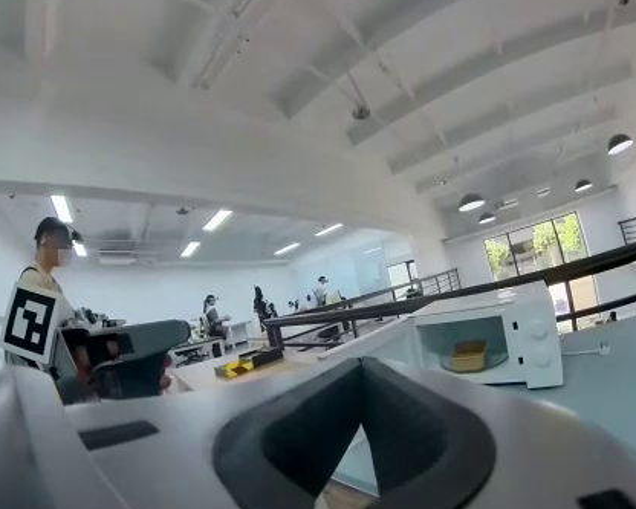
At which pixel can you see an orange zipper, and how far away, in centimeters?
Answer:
The camera can't see the orange zipper from here.
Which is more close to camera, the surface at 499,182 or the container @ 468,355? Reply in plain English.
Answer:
Of the surface at 499,182 and the container @ 468,355, the lower depth value goes to the container @ 468,355.
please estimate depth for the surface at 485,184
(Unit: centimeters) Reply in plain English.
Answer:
Measured from the camera, the surface at 485,184 is 472cm away.
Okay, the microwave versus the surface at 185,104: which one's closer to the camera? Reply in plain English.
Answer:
Weighing the microwave against the surface at 185,104 for camera distance, the nearer is the microwave.
